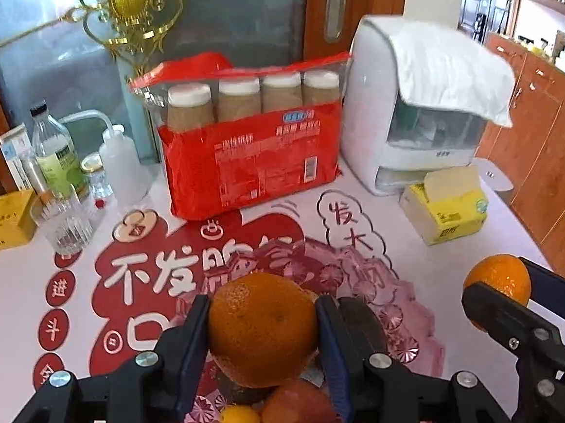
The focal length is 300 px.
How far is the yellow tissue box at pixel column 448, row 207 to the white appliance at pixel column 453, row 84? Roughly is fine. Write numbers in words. one hundred ninety-one millimetres
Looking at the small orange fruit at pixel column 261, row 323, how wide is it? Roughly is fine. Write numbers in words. thirty-nine millimetres
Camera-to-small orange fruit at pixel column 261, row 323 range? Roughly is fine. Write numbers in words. ninety-seven millimetres
